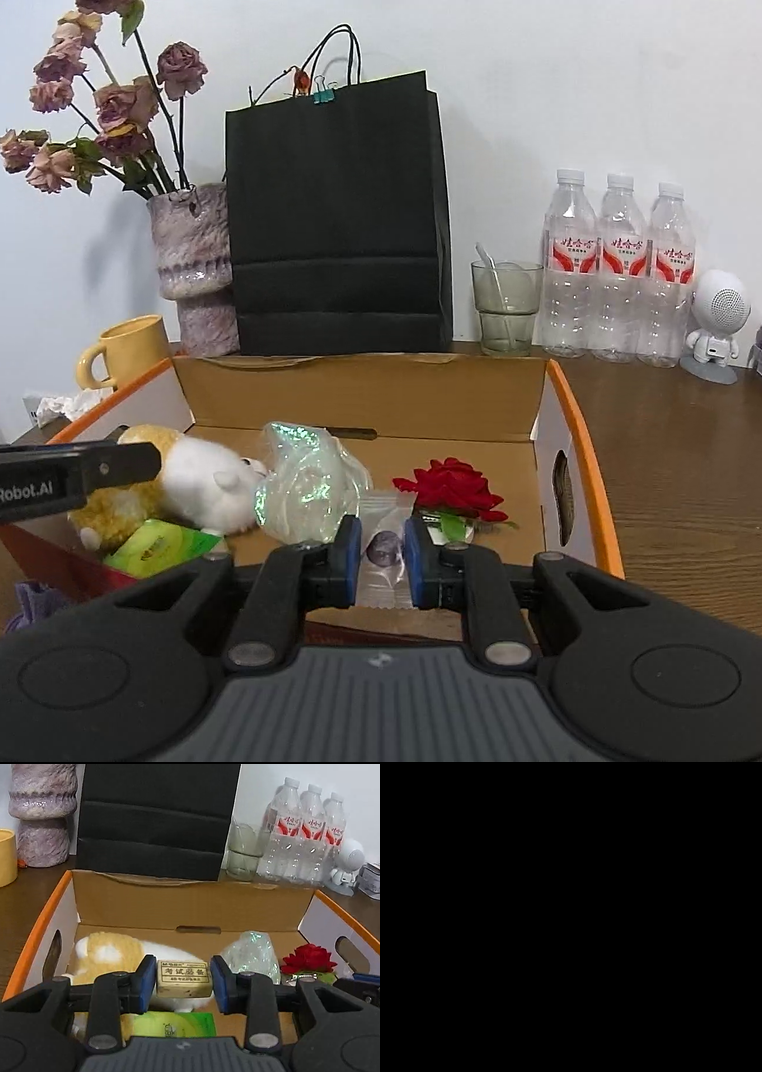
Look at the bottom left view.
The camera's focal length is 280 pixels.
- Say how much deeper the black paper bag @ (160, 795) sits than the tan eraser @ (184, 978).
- 275 millimetres
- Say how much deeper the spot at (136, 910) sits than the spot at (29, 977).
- 170 millimetres
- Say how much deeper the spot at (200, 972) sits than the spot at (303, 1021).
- 60 millimetres
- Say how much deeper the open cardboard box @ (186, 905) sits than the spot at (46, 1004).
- 259 millimetres
